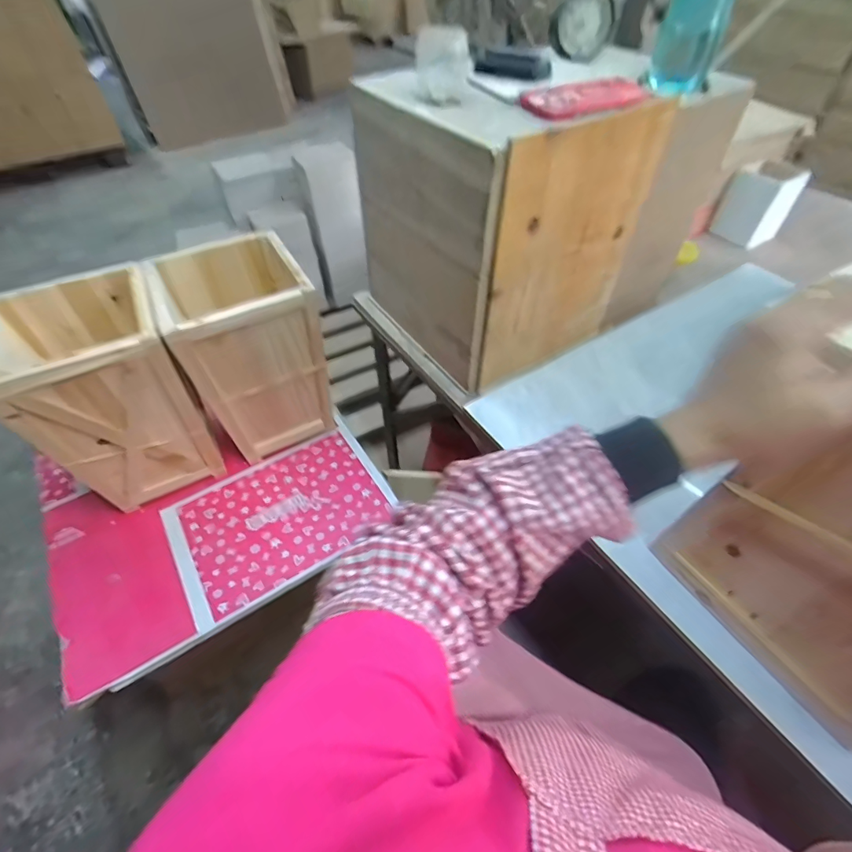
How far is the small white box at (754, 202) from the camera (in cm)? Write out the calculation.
Edges: (784, 163), (733, 245)
True size ≈ 21.8 cm
Size in the image = √((784 − 733)² + (245 − 163)²) = 97 px
Focal length ≈ 440 px
Distance = focal length × true size ÷ size in the image = 440 × 21.8 ÷ 97 = 98.9 cm
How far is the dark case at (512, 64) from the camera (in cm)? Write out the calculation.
Edges: (473, 61), (551, 65)
True size ≈ 11.0 cm
Size in the image = √((551 − 473)² + (65 − 61)²) = 78 px
Distance = focal length × true size ÷ size in the image = 440 × 11.0 ÷ 78 = 62.1 cm
